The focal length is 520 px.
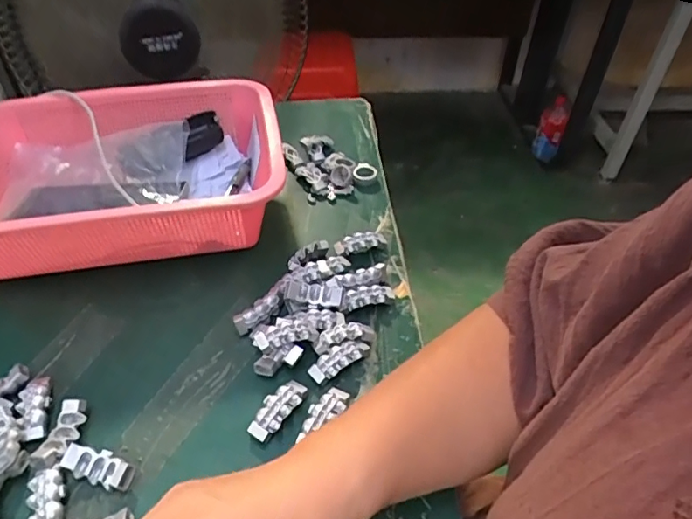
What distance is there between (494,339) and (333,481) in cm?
13.5

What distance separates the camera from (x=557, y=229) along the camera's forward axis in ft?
1.180

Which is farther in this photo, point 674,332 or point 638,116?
point 638,116

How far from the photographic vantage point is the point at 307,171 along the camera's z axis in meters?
0.550

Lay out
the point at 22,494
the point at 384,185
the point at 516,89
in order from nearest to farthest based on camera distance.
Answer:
the point at 22,494 → the point at 384,185 → the point at 516,89

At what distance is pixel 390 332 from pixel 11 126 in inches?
16.86

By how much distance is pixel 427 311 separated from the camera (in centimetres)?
136.6

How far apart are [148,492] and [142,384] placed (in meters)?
0.080

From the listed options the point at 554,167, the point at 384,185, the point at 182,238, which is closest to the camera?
the point at 182,238

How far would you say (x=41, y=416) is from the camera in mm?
343

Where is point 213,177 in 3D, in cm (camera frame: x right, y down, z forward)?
(-13.4, -8.3, 51.9)

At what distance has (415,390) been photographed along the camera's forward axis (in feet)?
0.991

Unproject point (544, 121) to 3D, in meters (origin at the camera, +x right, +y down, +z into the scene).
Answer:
(0.644, -0.447, 1.717)

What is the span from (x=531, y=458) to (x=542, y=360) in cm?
5.6

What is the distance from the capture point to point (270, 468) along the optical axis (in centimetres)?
25.9

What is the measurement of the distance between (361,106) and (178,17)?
247 mm

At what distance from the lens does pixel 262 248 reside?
483 millimetres

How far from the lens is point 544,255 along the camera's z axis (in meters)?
0.330

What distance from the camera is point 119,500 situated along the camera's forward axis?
315 millimetres

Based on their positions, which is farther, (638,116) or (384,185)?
(638,116)

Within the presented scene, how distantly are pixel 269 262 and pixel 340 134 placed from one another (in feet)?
0.712

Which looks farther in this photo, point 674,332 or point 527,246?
point 527,246

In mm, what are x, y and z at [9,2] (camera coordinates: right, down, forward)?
(-390, -298, 581)
